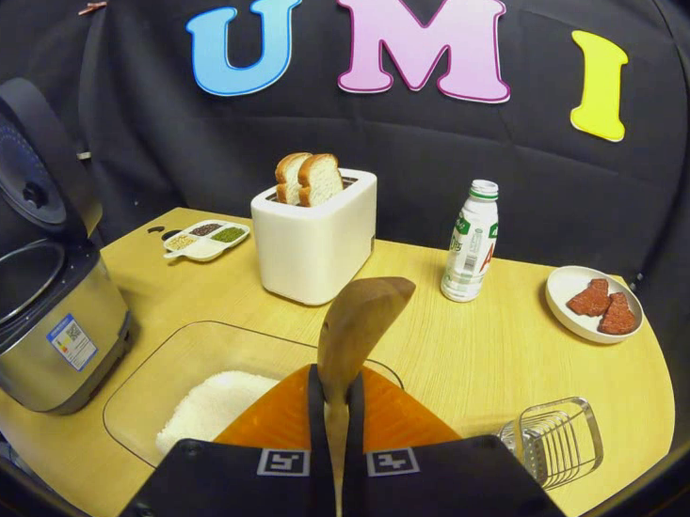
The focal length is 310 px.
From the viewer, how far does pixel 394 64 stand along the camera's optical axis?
0.502 m

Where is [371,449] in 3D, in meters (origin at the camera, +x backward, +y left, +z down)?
(-0.072, -0.008, 0.065)

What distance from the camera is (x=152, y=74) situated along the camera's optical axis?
20.43 inches

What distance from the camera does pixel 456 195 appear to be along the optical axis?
61.9 cm

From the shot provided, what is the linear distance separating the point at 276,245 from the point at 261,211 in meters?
0.056

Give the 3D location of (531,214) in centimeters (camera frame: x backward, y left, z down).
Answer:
(-59.1, -43.2, -10.6)

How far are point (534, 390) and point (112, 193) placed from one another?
1106 mm

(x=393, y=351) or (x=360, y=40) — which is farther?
(x=360, y=40)

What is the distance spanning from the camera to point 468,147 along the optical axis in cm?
55.8

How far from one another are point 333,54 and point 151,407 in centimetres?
74.0

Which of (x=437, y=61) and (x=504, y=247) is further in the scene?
(x=504, y=247)

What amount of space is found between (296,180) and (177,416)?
349 mm

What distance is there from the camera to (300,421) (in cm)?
8.9

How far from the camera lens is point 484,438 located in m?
0.067

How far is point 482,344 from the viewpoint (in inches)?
14.26

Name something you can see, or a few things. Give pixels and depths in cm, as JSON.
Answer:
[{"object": "smooth wooden spoon", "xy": [359, 326], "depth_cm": 10.1}, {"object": "pale woodgrain table", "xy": [483, 352], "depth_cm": 34.7}]

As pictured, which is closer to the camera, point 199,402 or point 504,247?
point 199,402

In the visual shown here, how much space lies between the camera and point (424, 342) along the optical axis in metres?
0.372
